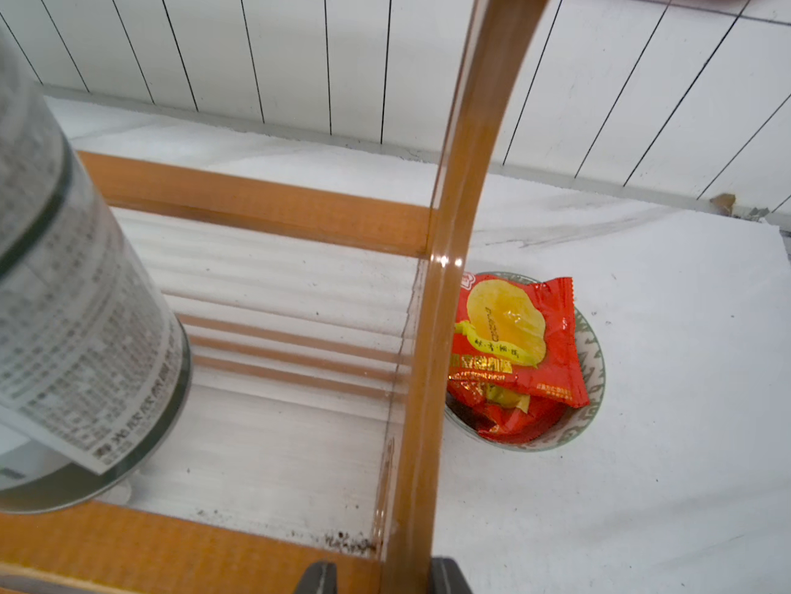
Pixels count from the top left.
The small bowl near (594, 386) lies roughly 22.1 cm from the fingertips.
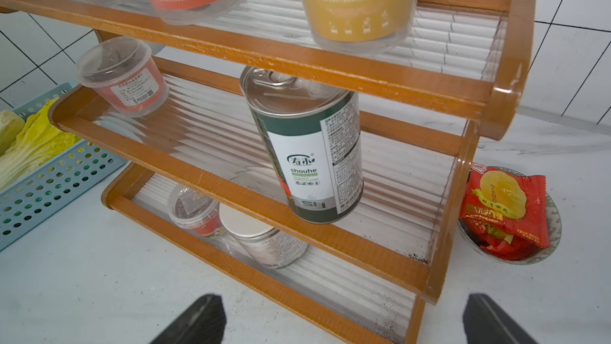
The middle-tier cup lies roughly 36.6 cm from the fingertips.
